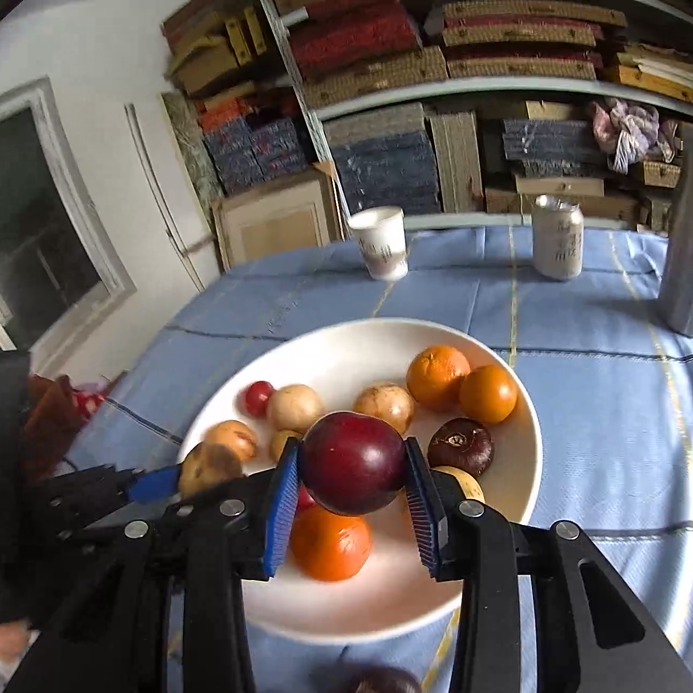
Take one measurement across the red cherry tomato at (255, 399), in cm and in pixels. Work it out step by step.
Physical span ~ 3.1 cm
Edges: (250, 415), (263, 381)
Span in the image = sqrt((263 - 250)**2 + (415 - 381)**2) = 36 px
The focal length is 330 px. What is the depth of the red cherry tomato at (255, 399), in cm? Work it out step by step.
Distance = focal length * physical span / span in the image = 330 * 3.1 / 36 = 28.4 cm
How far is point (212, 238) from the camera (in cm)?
144.4
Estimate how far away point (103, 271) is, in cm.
104.1
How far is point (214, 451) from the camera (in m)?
0.174
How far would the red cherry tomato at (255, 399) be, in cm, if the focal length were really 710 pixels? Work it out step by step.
Distance = focal length * physical span / span in the image = 710 * 3.1 / 36 = 61.1 cm
